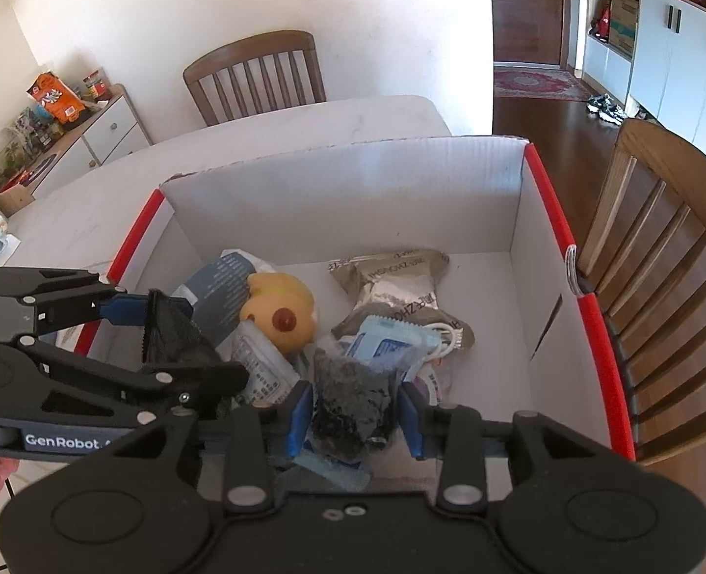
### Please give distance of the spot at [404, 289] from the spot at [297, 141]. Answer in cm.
Best guess: 32.5 cm.

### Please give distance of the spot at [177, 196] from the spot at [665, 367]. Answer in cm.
Best guess: 65.6 cm.

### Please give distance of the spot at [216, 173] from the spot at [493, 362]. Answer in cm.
Best guess: 23.8 cm.

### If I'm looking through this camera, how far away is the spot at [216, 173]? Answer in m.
Around 0.247 m.

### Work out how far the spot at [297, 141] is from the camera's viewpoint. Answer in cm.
Approximately 46.4 cm.

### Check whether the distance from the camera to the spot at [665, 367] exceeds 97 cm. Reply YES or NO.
NO

